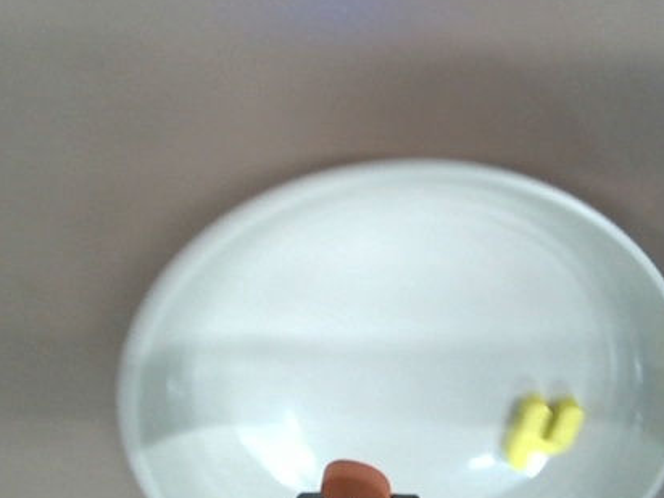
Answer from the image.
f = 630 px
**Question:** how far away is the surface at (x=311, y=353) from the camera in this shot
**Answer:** 8.9 inches

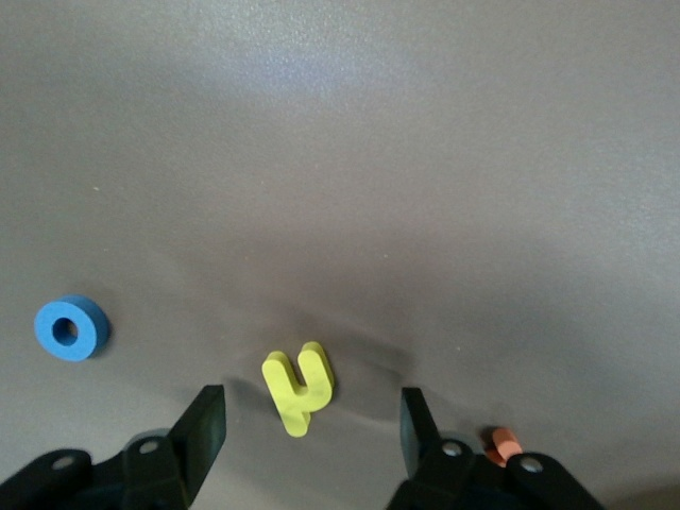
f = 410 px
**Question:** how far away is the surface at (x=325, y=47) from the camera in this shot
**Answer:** 5.2 inches

